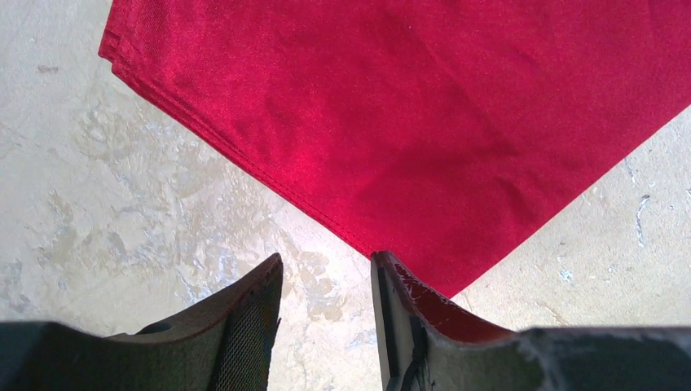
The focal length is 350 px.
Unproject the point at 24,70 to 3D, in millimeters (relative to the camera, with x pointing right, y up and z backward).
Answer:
(-181, 71, -192)

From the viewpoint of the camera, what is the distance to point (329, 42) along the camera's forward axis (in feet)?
0.539

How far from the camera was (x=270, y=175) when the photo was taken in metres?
0.198

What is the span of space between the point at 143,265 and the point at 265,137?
13.9 cm

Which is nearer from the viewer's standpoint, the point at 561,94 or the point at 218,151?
the point at 561,94

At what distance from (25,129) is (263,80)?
15.7cm

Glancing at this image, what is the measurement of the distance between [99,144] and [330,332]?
0.621 ft

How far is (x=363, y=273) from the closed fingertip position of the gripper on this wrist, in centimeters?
7.6

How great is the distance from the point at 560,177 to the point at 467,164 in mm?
46

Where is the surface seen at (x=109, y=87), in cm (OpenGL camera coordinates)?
(-13.2, 6.1, -19.0)

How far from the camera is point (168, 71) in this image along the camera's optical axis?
18.1cm

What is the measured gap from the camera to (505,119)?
0.545 feet

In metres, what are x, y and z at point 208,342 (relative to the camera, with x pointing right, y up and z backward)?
(-0.028, -0.028, -0.068)

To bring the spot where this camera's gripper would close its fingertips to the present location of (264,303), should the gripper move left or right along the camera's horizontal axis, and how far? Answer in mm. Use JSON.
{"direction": "left", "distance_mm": 20}

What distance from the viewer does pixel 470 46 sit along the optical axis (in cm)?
15.5

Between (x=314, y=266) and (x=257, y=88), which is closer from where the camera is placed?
(x=257, y=88)

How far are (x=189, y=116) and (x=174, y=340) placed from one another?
15.8 cm

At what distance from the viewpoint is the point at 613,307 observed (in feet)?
0.671

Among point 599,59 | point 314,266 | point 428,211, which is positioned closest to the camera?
point 599,59

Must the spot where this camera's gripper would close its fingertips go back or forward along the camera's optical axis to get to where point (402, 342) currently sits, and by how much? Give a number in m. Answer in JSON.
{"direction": "back", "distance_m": 0.053}

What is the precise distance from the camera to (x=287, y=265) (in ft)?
0.740

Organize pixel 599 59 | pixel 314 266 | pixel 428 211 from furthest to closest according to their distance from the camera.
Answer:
pixel 314 266, pixel 428 211, pixel 599 59

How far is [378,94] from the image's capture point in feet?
0.560

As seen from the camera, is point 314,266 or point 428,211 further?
point 314,266

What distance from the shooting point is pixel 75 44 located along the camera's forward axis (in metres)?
0.182

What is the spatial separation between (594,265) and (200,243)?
0.238 metres

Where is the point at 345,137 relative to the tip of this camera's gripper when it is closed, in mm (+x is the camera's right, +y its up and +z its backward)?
(5, 57, -35)
